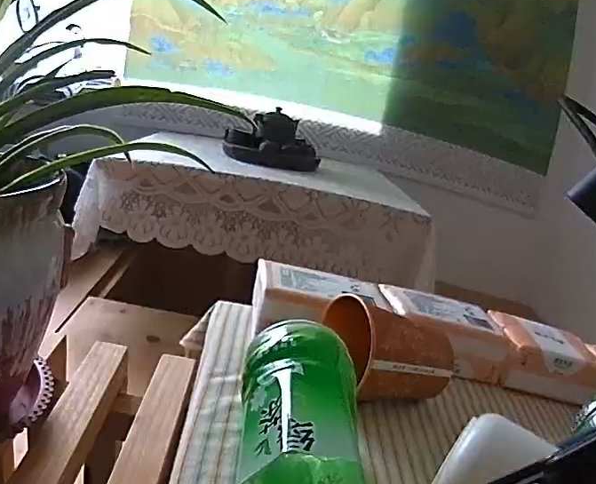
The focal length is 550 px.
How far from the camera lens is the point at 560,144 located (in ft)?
5.940

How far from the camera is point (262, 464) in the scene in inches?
8.61

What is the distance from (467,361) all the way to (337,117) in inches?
56.08

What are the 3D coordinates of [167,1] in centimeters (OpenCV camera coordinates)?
(-37.7, -81.1, 165.6)

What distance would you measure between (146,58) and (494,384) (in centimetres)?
158.4

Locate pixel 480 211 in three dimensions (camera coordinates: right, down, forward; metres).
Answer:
(0.651, -0.129, 1.886)

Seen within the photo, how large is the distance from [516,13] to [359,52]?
598 millimetres

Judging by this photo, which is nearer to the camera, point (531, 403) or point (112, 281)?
point (531, 403)

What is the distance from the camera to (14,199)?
22.4 cm

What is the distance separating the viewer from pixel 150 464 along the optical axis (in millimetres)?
289

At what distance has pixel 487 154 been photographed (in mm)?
1829

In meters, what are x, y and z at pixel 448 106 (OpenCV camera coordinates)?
(0.519, -0.471, 1.783)

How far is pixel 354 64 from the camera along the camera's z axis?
68.46 inches

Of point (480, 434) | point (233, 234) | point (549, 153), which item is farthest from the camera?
point (549, 153)

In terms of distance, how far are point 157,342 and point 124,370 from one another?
645mm

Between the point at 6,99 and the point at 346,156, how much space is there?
159.5 cm

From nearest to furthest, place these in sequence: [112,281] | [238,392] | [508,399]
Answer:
[238,392]
[508,399]
[112,281]

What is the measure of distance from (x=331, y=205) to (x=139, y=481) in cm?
90.0

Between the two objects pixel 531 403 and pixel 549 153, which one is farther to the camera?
pixel 549 153

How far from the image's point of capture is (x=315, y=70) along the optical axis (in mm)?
1740

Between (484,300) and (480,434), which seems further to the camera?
(484,300)

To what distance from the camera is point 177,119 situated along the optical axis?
1.726 metres

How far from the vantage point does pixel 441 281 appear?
1.945m
